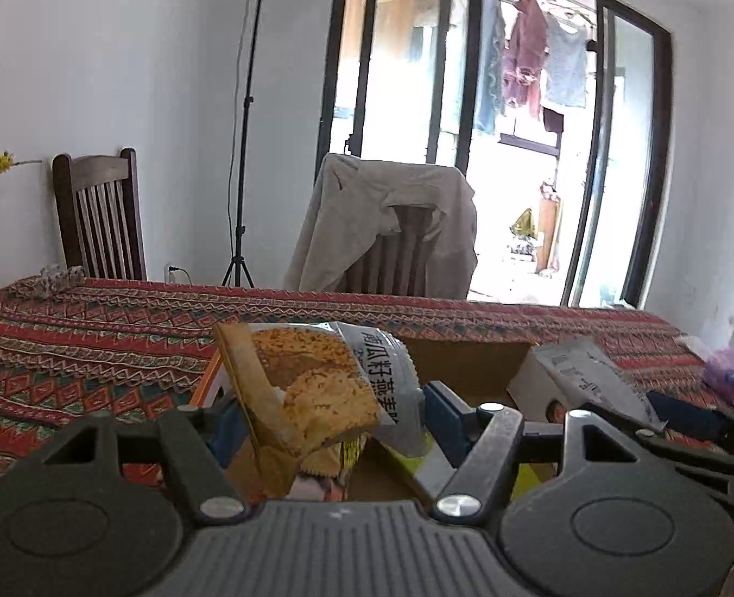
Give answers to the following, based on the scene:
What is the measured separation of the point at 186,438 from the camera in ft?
0.267

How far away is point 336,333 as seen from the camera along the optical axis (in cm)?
14.9

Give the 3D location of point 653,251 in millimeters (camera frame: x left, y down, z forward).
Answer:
(-2024, -313, 2319)

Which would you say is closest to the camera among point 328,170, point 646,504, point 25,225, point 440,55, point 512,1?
point 646,504

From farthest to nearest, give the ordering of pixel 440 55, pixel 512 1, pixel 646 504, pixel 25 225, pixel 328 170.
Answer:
pixel 512 1, pixel 440 55, pixel 328 170, pixel 25 225, pixel 646 504

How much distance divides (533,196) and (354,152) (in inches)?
98.71

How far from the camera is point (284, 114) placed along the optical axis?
1.715m

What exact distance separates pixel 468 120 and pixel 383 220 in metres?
1.127

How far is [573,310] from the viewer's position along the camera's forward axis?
0.754m

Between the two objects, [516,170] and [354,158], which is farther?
[516,170]

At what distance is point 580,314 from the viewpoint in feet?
2.439

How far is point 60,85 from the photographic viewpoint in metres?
0.575

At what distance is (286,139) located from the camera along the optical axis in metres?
1.758

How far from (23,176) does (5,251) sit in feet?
0.481

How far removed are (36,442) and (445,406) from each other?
1.147 feet

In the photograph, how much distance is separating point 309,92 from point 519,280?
2701 millimetres

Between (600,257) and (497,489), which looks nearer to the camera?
(497,489)

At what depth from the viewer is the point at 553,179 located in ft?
12.097

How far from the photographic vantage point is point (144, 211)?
1.185 metres

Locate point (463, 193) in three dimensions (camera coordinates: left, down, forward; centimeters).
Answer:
(-29.2, -31.5, 117.2)

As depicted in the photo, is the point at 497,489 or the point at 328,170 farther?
the point at 328,170

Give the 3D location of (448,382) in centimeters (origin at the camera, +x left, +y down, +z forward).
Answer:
(-8.9, 9.2, 43.3)

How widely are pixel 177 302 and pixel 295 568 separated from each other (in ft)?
1.965
